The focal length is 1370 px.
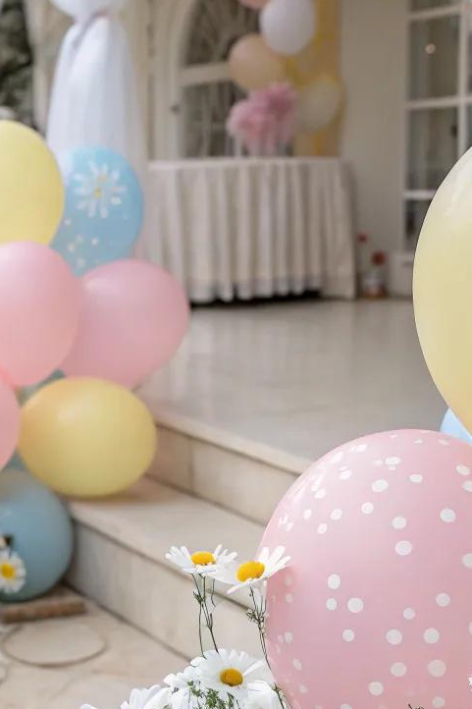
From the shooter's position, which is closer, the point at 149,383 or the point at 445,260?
the point at 445,260

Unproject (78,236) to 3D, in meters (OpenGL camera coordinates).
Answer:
(-0.45, 0.34, -3.96)

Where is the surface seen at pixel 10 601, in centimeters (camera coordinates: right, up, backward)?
(-61, -66, -363)

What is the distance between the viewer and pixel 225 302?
6918mm

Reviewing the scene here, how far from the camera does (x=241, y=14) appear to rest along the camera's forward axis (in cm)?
853

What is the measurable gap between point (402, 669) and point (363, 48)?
618cm

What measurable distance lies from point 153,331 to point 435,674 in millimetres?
2416

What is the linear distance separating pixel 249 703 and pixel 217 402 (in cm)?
266

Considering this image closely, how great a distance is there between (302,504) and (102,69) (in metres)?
3.06

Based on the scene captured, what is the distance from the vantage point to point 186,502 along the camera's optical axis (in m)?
3.86

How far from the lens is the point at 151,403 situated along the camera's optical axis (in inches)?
169

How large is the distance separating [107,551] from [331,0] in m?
4.96

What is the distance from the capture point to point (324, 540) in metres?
1.53

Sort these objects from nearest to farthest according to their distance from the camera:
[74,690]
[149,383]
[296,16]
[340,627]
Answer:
[340,627]
[74,690]
[149,383]
[296,16]

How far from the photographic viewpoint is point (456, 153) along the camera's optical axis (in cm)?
700

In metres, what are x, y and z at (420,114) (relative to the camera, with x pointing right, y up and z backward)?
(0.95, 1.23, -7.19)

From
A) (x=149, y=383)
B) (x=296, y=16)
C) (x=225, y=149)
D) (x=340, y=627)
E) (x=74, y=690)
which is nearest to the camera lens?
(x=340, y=627)

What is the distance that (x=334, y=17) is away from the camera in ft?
25.6

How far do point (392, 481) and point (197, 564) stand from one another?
0.25 meters

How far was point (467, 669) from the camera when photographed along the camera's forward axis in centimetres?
147

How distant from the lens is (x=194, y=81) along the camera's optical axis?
347 inches

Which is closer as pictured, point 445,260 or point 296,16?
point 445,260

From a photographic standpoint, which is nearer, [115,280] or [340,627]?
[340,627]
